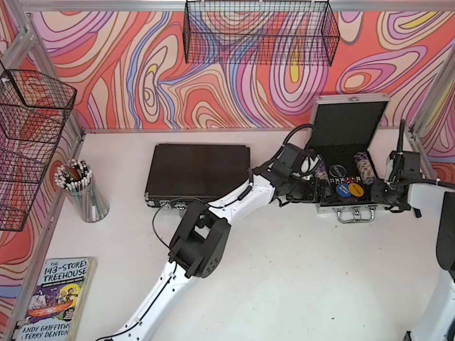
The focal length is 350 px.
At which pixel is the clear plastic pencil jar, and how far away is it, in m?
(73, 175), 0.911 m
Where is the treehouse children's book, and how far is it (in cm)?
(59, 299), 83.4 cm
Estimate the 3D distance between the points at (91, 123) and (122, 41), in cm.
35.3
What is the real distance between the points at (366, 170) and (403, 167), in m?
0.225
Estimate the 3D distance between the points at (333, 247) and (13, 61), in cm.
93.9
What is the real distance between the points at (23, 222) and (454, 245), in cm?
75.3
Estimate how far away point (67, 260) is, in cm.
90.2
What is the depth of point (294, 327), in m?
0.826
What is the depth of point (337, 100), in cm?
96.2
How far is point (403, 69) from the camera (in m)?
1.086
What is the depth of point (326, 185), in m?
0.932
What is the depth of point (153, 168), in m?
1.047
